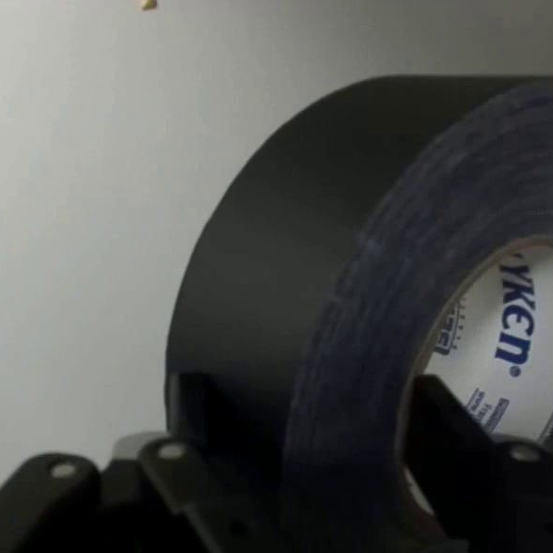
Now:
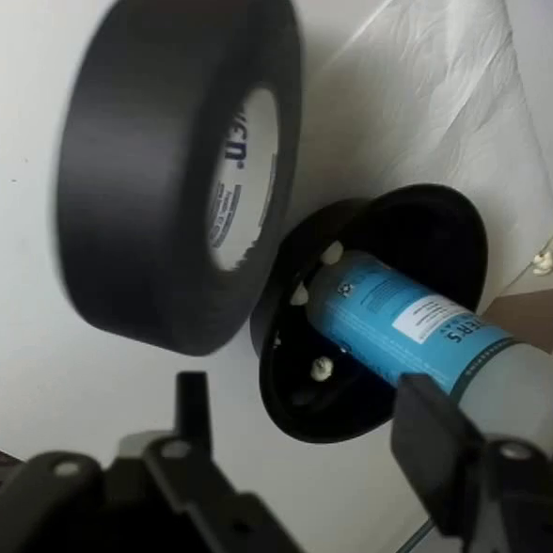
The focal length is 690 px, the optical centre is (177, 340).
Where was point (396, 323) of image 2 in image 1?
out of view
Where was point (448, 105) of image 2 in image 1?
out of view
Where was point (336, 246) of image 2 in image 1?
hidden
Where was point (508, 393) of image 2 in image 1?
out of view
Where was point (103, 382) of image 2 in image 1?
out of view
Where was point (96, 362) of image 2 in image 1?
out of view
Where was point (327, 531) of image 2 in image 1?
out of view
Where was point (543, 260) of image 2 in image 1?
out of view
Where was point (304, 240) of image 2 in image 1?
hidden
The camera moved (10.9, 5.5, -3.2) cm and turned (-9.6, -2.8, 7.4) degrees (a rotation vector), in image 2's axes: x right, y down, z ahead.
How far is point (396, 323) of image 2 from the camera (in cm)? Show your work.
In image 1: out of view, so can't triangulate
Depth ≈ 40.4 cm
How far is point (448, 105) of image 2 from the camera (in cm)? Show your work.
In image 1: out of view, so can't triangulate
Depth ≈ 44.7 cm
